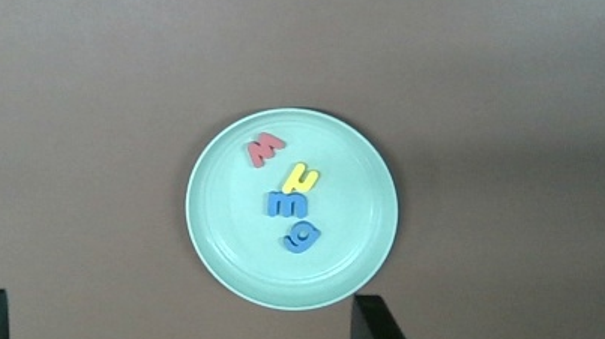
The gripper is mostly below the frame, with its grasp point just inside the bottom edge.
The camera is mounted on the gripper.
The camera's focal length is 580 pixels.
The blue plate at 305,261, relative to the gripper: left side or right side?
right
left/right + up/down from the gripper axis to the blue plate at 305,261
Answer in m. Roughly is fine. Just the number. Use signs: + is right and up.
0.10, -0.13
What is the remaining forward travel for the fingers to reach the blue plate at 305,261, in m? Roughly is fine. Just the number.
0.40
